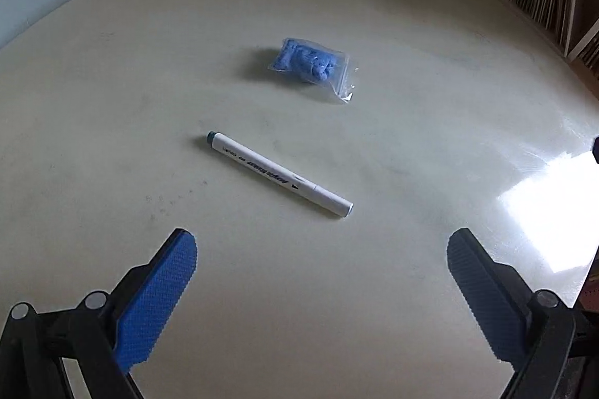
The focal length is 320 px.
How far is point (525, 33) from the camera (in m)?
0.395
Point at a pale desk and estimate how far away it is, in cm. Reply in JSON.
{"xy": [372, 342], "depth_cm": 18.1}
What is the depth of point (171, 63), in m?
0.251
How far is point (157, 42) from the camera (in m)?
0.260
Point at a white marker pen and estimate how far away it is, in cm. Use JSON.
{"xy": [280, 175], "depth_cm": 22.0}
